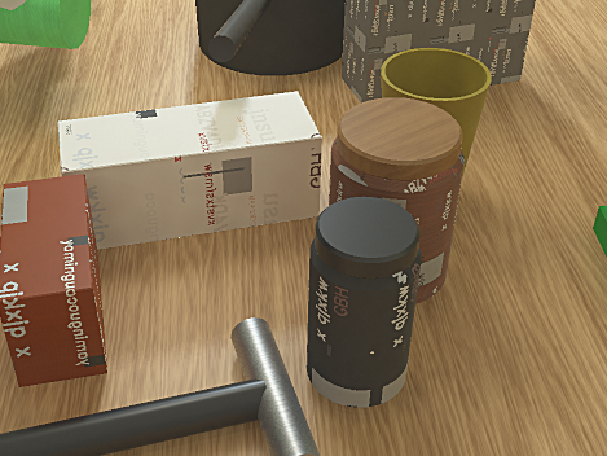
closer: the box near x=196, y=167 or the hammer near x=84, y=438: hammer
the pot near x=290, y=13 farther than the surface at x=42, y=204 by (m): 0.253
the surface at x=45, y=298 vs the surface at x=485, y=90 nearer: surface at x=45, y=298
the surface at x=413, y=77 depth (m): 0.681
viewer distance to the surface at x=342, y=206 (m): 0.499
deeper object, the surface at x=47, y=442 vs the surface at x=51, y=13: surface at x=51, y=13
